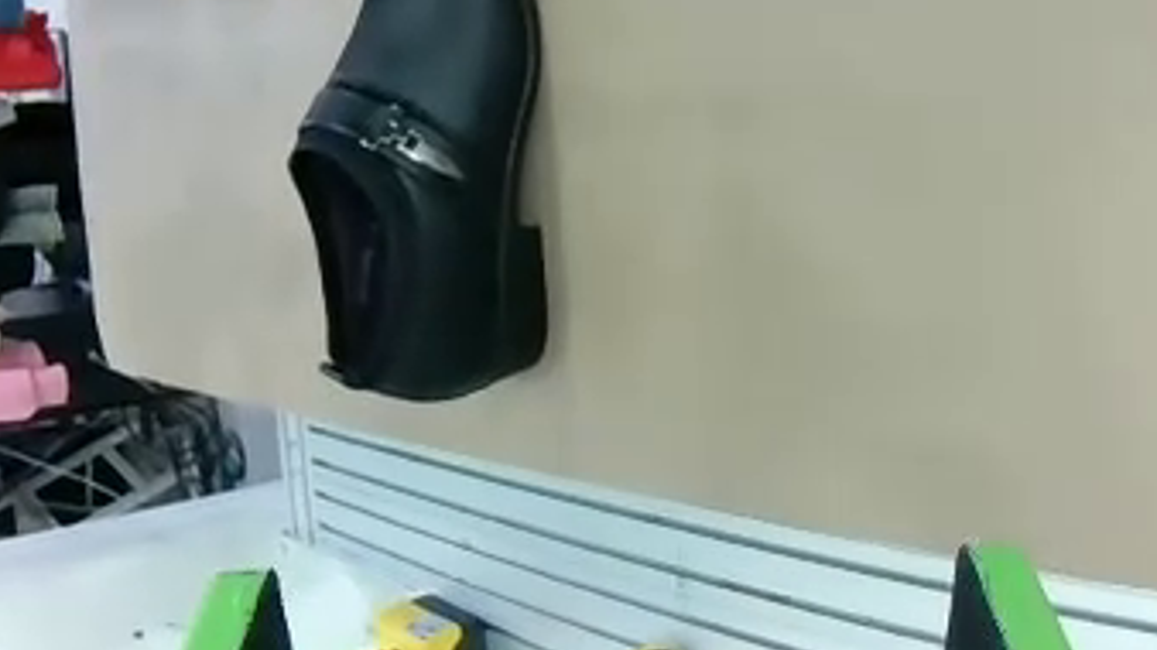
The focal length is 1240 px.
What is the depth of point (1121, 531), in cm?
38.0
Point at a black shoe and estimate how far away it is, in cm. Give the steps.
Location: (405, 162)
Opposite edges: (308, 115), (527, 110)
Size in pixels = √((527 − 308)² + (115 − 110)²) = 219 px
Physical size ≈ 10.1 cm
Distance from the camera = focal length × physical size ÷ size in pixels = 1240 × 10.1 ÷ 219 = 57.2 cm
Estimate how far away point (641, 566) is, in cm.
76.8
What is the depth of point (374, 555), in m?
1.02
